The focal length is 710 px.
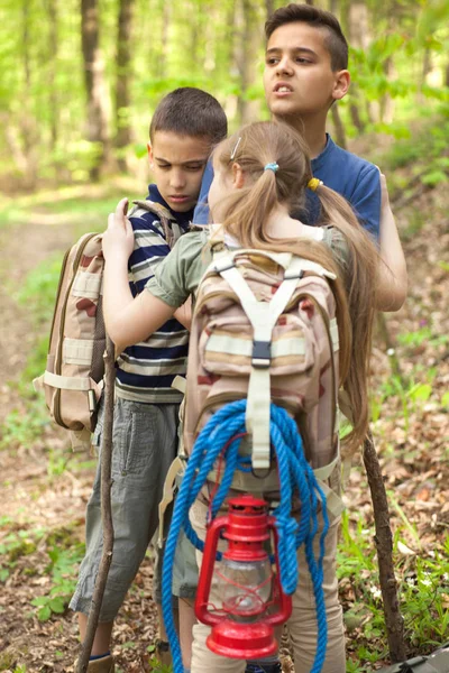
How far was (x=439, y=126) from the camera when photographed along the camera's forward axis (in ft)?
36.3

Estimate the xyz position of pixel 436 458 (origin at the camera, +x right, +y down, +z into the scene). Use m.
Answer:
(1.31, 0.75, 4.43)

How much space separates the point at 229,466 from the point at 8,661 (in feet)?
6.76

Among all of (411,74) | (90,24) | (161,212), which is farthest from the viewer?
(411,74)

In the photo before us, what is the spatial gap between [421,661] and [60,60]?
88.2ft

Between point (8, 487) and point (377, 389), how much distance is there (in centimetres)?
295

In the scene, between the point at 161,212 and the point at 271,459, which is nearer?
the point at 271,459

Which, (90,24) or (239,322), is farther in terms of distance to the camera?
(90,24)

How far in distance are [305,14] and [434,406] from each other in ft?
10.4

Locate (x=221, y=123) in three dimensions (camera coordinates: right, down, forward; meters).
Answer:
(-0.01, -0.79, 2.67)

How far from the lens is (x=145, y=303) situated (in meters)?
2.15

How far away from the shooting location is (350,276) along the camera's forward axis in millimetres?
2193

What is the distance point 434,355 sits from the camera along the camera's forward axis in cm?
589

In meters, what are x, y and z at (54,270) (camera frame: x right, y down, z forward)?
(-2.72, -1.05, 11.43)

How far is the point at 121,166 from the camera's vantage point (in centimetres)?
2275

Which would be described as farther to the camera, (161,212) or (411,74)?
(411,74)

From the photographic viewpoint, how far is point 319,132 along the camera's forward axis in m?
2.57

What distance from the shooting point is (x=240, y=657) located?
1774mm

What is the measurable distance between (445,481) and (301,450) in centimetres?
259

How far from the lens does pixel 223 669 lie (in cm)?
208

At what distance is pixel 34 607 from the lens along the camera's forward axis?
3777 millimetres

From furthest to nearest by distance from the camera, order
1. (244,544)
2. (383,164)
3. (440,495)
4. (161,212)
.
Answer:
1. (383,164)
2. (440,495)
3. (161,212)
4. (244,544)

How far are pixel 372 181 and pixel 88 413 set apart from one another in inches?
53.5
